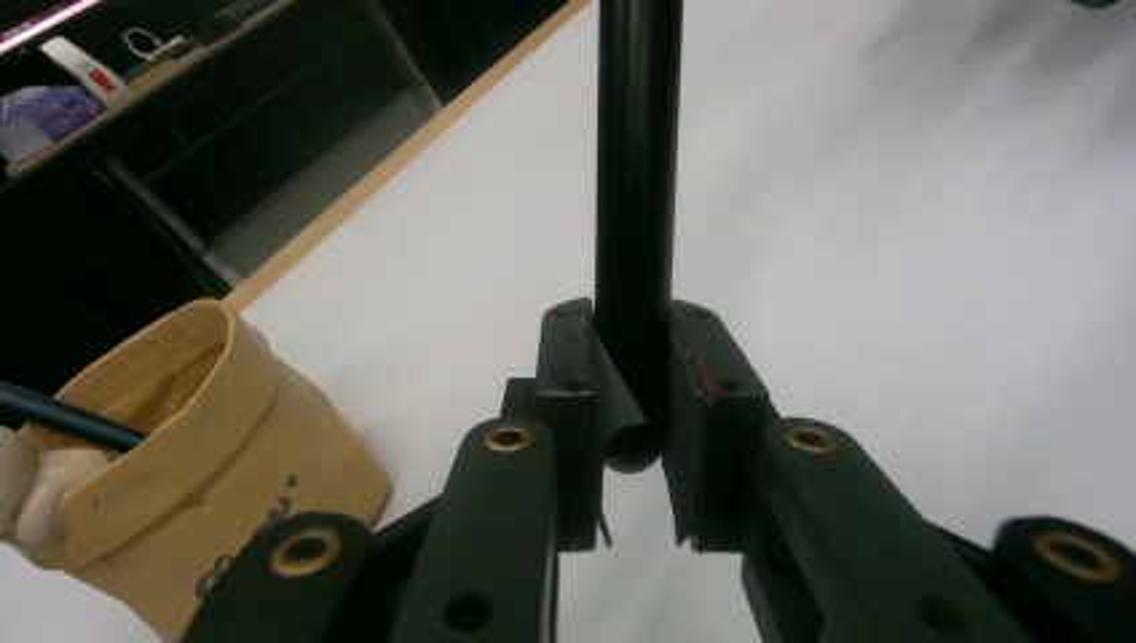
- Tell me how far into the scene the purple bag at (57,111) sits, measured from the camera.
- 904 millimeters
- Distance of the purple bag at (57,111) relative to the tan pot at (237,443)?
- 1098 millimeters
